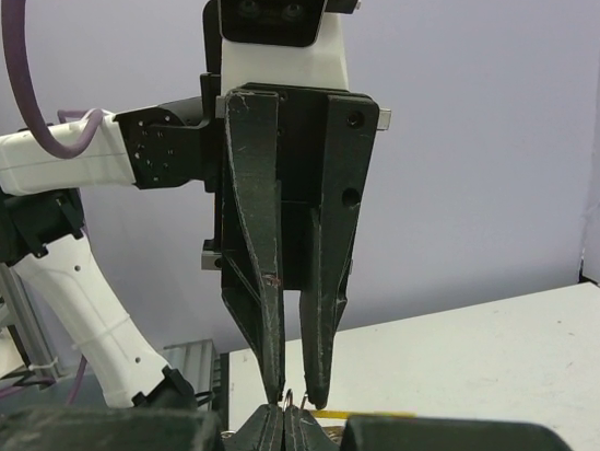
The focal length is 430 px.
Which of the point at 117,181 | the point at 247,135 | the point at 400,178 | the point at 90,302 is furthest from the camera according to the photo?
the point at 400,178

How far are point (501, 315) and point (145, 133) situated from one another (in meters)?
0.69

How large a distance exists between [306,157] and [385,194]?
58.5 cm

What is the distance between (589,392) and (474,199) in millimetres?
343

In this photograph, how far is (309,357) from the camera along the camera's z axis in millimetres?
153

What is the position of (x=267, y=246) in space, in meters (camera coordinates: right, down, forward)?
(-0.013, 0.008, 0.163)

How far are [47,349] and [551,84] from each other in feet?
3.20

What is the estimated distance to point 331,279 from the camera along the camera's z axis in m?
0.16

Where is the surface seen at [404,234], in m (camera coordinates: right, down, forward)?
(0.189, 0.017, 0.784)

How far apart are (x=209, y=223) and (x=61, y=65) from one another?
321 mm

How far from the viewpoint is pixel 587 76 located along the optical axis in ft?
2.41

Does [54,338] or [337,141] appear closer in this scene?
[337,141]

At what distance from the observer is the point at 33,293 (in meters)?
0.70

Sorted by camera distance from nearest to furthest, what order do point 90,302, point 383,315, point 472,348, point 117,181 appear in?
point 117,181, point 90,302, point 472,348, point 383,315

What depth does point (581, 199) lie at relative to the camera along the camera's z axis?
81.2 centimetres

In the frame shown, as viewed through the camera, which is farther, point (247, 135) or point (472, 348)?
point (472, 348)

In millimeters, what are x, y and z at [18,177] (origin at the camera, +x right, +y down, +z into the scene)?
(-261, -44, 386)

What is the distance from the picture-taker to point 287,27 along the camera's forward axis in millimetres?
177

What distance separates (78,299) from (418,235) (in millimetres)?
569

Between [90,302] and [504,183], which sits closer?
[90,302]

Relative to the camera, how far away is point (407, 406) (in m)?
0.59

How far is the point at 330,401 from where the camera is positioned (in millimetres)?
621

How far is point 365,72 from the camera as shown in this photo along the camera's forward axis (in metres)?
0.68
